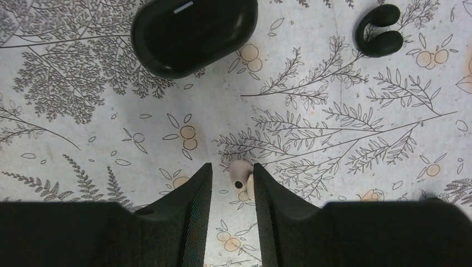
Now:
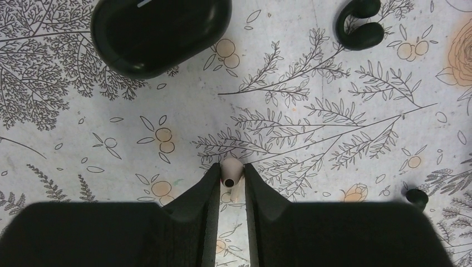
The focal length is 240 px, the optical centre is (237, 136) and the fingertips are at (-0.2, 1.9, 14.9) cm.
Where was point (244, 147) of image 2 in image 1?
[263, 148]
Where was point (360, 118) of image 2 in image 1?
[377, 123]
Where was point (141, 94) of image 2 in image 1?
[169, 93]
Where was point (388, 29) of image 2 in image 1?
[407, 37]
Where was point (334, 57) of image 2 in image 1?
[353, 63]
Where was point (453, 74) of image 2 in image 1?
out of view
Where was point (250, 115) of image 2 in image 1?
[270, 116]
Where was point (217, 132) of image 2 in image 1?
[238, 132]
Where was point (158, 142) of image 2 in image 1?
[182, 139]
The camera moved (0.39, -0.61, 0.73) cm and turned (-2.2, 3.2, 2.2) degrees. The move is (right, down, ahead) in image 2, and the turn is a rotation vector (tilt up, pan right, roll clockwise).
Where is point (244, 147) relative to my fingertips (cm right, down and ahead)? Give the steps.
Same point in image 1: (263, 148)
Lens distortion: small
Without the rotation = (263, 148) rotated by (2.2, -3.2, -2.2) degrees = (250, 138)
Disparity in y = 138 - 147 = -9 px, too small to triangulate
Estimated depth ~ 15.0 cm
Right of the camera = (x - centre x) * depth / focal length = (244 - 237) * 15.0 / 240 = 0.4 cm
Down from the camera = (y - centre y) * depth / focal length = (147 - 136) * 15.0 / 240 = 0.7 cm
From the fingertips = (right, down, depth) - fingertips = (0.4, 0.7, 15.0) - (-0.2, 1.9, 14.9) = (0.6, -1.2, 0.1) cm
Between the fingers? maybe
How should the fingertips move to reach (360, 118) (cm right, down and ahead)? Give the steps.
Same point in image 1: (377, 123)
Lens distortion: small
Without the rotation = (377, 123) rotated by (2.2, -3.2, -2.2) degrees = (359, 109)
Disparity in y = 109 - 118 = -9 px, too small to triangulate
Estimated depth ~ 15.0 cm
Right of the camera = (x - centre x) * depth / focal length = (360 - 237) * 15.0 / 240 = 7.7 cm
Down from the camera = (y - centre y) * depth / focal length = (118 - 136) * 15.0 / 240 = -1.1 cm
From the fingertips = (right, down, depth) - fingertips = (7.7, -1.1, 15.0) - (-0.2, 1.9, 14.9) = (7.9, -3.0, 0.1) cm
Between the fingers? no
